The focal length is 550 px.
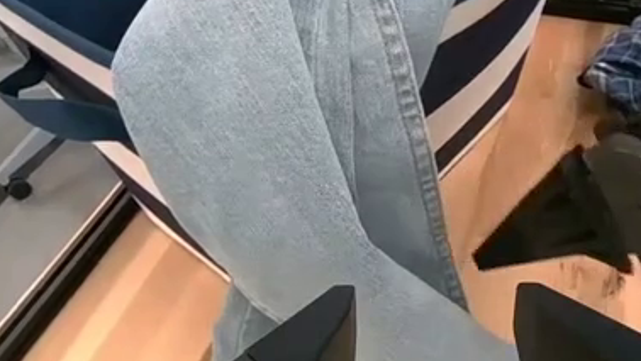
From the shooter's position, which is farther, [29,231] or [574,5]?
[29,231]

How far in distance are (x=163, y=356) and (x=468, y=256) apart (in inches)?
11.09

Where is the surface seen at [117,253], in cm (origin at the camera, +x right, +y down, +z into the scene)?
(-19.4, 7.2, 54.8)

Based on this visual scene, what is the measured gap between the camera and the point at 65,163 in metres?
2.105

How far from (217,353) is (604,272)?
0.343m

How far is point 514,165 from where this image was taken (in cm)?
57.0

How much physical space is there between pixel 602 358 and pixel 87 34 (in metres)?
0.461

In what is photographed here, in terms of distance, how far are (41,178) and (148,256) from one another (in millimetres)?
1734

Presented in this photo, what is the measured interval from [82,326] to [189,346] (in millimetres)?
102

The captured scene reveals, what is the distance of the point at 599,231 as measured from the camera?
215mm

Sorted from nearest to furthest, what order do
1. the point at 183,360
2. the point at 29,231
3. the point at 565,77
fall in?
the point at 183,360
the point at 565,77
the point at 29,231

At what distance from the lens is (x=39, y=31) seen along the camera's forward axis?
1.036ft

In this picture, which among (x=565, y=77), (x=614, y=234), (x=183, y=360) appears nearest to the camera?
(x=614, y=234)

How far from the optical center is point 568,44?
708 mm

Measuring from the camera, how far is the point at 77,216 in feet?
6.254

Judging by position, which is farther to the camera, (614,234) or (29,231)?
(29,231)

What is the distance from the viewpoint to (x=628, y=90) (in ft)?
1.816

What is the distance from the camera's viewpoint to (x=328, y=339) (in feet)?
0.261

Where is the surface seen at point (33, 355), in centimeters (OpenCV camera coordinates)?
(-24.4, 15.0, 48.2)

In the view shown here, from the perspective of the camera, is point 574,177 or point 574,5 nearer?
point 574,177

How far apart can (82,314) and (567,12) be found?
2.311 feet

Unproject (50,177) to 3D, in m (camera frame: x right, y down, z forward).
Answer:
(-0.960, -0.007, 2.064)

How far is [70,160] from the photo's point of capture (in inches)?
83.30
